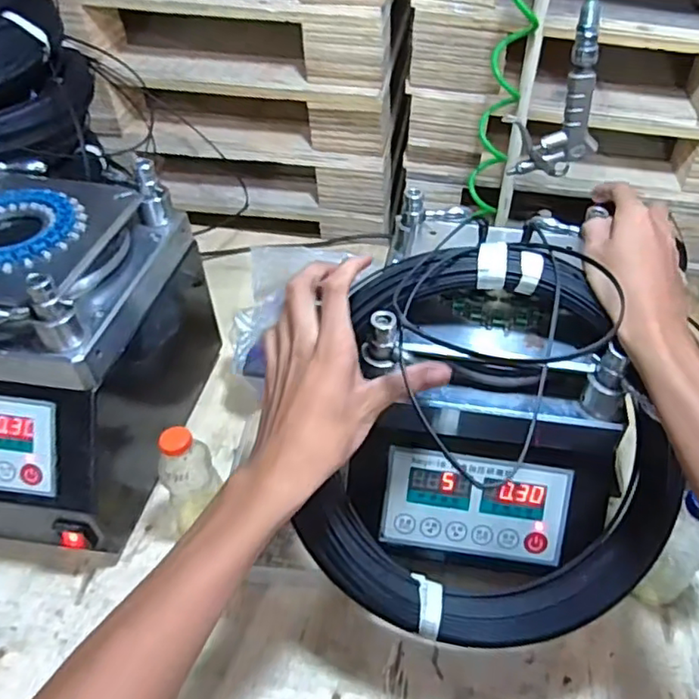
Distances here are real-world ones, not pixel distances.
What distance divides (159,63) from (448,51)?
1.619 feet

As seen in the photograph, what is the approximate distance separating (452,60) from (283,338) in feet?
1.983

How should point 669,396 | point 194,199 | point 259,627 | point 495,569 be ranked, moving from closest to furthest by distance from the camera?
point 669,396, point 495,569, point 259,627, point 194,199

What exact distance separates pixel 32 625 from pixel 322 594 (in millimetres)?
264

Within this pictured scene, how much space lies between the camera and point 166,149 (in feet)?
3.529

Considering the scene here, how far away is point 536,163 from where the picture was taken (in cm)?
60.8

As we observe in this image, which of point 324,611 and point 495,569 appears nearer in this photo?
point 495,569

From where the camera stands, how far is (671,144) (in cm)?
95.8

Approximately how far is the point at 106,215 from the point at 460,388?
37.1 centimetres

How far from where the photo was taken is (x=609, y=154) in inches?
38.28

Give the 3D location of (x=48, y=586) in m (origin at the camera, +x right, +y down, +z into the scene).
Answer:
(-0.283, 0.225, 0.644)

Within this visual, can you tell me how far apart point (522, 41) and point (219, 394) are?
617 mm

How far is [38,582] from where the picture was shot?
2.129 ft

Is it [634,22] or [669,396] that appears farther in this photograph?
[634,22]

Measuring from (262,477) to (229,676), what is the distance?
276mm

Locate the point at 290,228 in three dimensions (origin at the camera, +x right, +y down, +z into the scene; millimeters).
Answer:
(-107, -237, 1164)

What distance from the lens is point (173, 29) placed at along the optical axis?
3.542 feet

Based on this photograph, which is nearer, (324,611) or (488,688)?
(488,688)

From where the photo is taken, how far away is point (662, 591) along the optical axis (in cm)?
58.2

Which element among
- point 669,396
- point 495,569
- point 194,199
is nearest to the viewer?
point 669,396

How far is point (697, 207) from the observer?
2.973 ft

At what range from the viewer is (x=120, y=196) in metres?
0.618

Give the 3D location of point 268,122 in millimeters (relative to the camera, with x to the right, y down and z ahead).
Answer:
(-139, -404, 1059)
